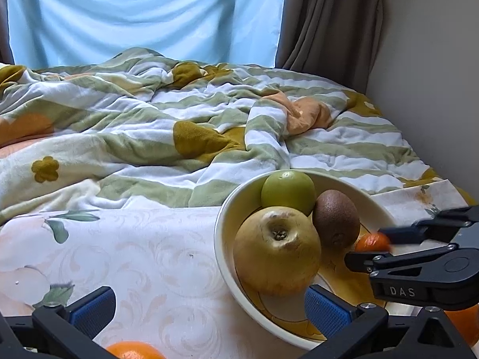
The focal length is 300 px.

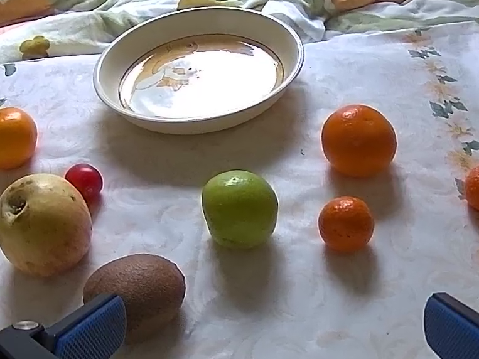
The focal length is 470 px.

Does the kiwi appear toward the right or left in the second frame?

left

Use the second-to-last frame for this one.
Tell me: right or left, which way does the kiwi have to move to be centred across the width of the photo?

left

